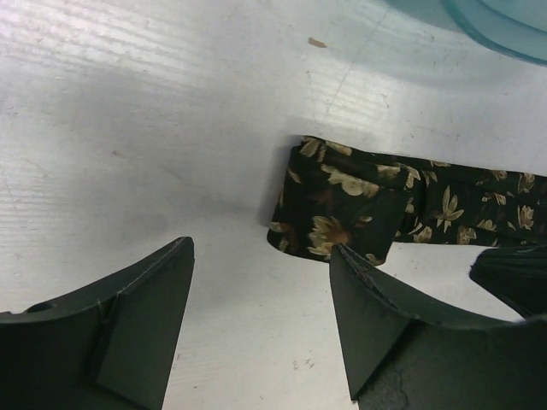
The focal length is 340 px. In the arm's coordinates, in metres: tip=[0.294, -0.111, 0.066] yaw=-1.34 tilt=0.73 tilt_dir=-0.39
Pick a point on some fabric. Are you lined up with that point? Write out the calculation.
Fabric: at (346, 196)
Spot straight below the gripper: (220, 212)
Gap right in the picture ≈ 0.054 m
Gap up in the picture ≈ 0.015 m
Picture right, in the arm's axes = (cos(yaw), sin(yaw)) = (cos(-1.34), sin(-1.34)) = (0.229, -0.973)
Picture up, in the arm's axes = (-sin(yaw), cos(yaw)) = (0.973, 0.229)
Move = gap right × picture right + gap up × picture up = 0.054 × (0.229, -0.973) + 0.015 × (0.973, 0.229) = (0.027, -0.049) m
New position = tip + move = (0.294, -0.111) + (0.027, -0.049) = (0.321, -0.160) m
Length of the move = √(0.027² + (-0.049)²) = 0.056 m
Lined up (within 0.02 m)? 0.056 ≥ 0.02, so no
